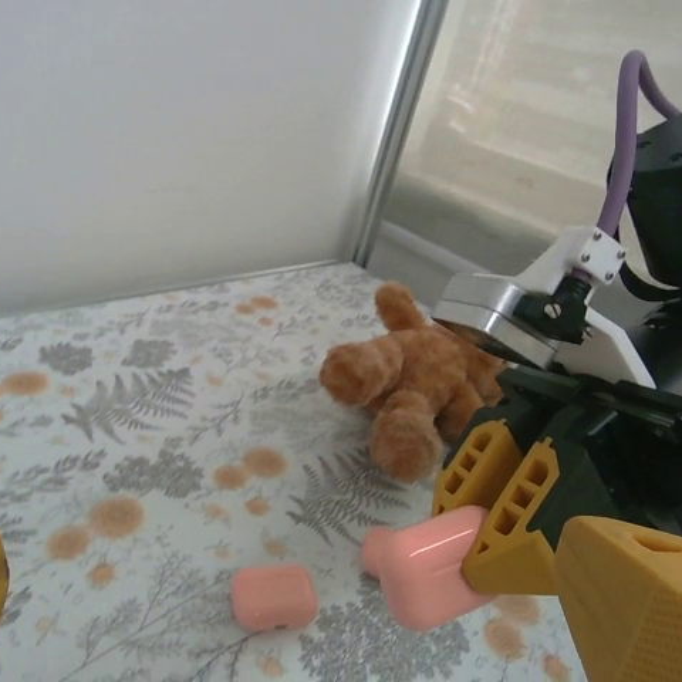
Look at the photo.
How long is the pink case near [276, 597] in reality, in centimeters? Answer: 5.9 centimeters
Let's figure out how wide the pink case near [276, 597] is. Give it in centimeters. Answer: 4.1 centimeters
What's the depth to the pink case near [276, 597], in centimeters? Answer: 38.5 centimeters
